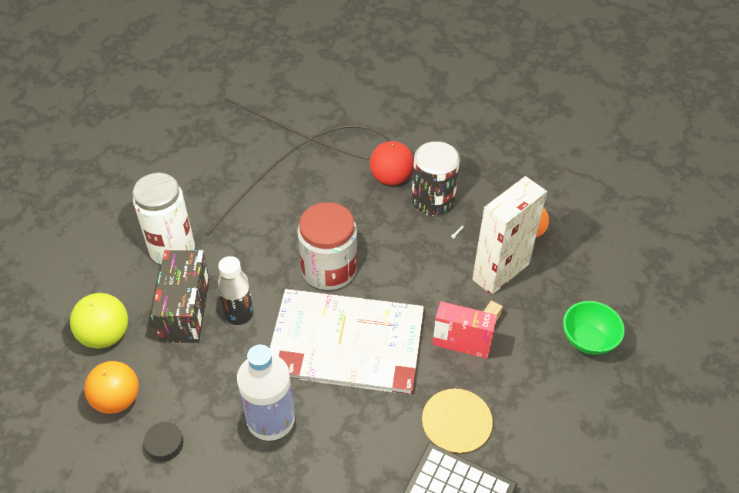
Teleop here, how wide is the coaster at (457, 420) so I can set the jaws? approximately 0.10 meters
How broad is the bottle at (235, 294)? approximately 0.04 meters
Judging by the image, how wide do you think the bowl is? approximately 0.09 meters
Let me check the distance from the bottle at (235, 294) to the box at (508, 234). approximately 0.40 meters
Where along the depth axis is the box at (508, 234), counting from the camera? approximately 1.23 meters
